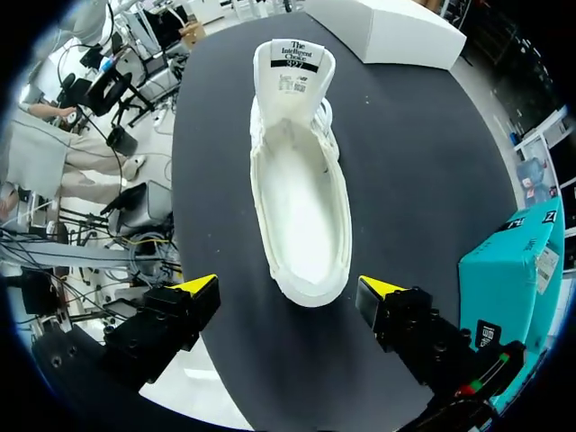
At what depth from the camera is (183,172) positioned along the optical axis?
0.897ft

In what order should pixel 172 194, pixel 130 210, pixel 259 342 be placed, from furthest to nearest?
pixel 130 210 → pixel 172 194 → pixel 259 342

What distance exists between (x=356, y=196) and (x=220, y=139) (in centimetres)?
22.4

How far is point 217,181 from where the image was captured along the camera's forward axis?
26.2cm

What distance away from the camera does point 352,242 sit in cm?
22.7

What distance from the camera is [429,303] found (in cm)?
6.3

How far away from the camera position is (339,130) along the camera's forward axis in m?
0.256

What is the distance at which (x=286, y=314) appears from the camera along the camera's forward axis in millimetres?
219

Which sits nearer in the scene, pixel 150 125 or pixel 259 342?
pixel 259 342

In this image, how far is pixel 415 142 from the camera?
0.791 feet

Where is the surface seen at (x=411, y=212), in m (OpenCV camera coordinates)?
(0.168, 0.001, 0.224)

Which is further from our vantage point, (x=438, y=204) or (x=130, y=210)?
(x=130, y=210)

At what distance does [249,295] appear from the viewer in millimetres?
228

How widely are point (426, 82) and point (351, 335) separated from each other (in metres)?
0.505

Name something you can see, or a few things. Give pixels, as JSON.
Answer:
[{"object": "white shoe", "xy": [301, 193]}]

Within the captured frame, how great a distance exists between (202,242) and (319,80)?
242mm

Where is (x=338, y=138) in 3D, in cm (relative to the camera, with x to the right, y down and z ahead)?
(7.1, -10.7, 25.4)

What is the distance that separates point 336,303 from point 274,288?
8.1cm
